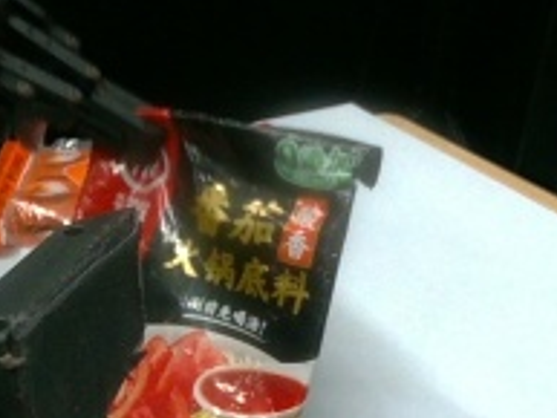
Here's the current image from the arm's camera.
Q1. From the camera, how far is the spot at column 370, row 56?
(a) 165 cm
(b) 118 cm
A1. (a)

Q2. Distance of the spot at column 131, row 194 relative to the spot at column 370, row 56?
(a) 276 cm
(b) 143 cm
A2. (b)

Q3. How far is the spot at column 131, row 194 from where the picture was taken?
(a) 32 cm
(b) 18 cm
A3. (a)

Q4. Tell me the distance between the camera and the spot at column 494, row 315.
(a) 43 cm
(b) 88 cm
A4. (a)

